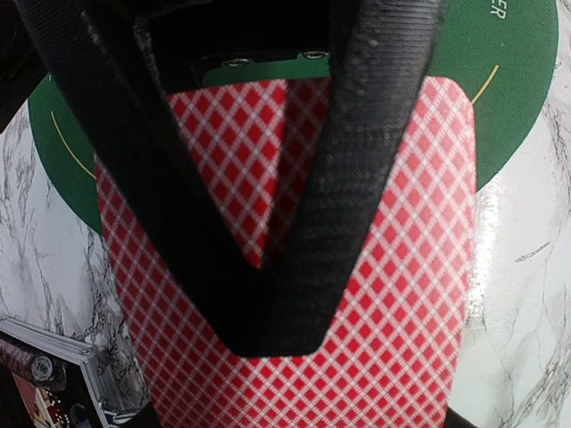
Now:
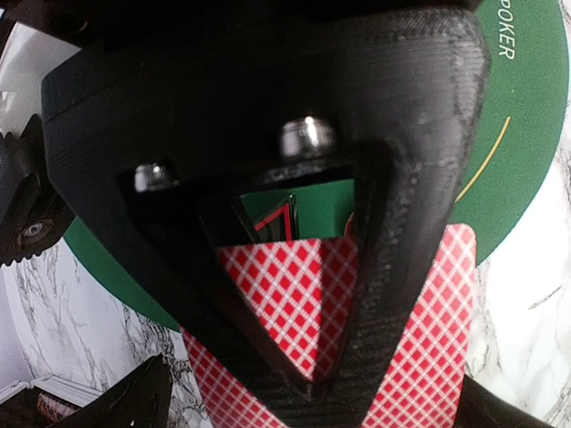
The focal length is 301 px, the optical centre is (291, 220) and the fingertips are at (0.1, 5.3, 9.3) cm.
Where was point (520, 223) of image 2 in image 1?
[508, 165]
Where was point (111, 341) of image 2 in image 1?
[70, 273]
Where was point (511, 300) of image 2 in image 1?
[499, 247]
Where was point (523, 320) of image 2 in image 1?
[510, 272]
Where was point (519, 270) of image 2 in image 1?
[507, 216]
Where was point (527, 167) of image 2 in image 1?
[515, 113]
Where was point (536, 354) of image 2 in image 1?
[523, 316]
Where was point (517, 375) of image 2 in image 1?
[503, 338]
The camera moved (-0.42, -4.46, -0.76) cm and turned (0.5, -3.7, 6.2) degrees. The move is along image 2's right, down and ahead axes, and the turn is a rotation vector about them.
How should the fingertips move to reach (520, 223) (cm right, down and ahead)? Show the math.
In image 1: (508, 165)
Lens distortion: too large to triangulate
Estimated depth ≈ 13.9 cm
Right of the camera ≈ 13.2 cm
Down from the camera ≈ 0.2 cm
From the fingertips = (right, down, depth) - fingertips = (13.2, 0.2, 13.9) - (0.1, 5.3, 9.3) = (13.1, -5.1, 4.6) cm
Would closing now pinch that exact spot? no
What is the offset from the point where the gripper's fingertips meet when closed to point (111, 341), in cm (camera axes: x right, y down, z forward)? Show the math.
In image 1: (70, 273)
Lens distortion: too large to triangulate
Estimated depth ≈ 22.4 cm
Right of the camera ≈ -16.3 cm
Down from the camera ≈ 11.0 cm
From the fingertips = (right, down, depth) - fingertips = (-16.3, 11.0, 22.4) - (0.1, 5.3, 9.3) = (-16.4, 5.7, 13.1) cm
Would closing now pinch that exact spot? no
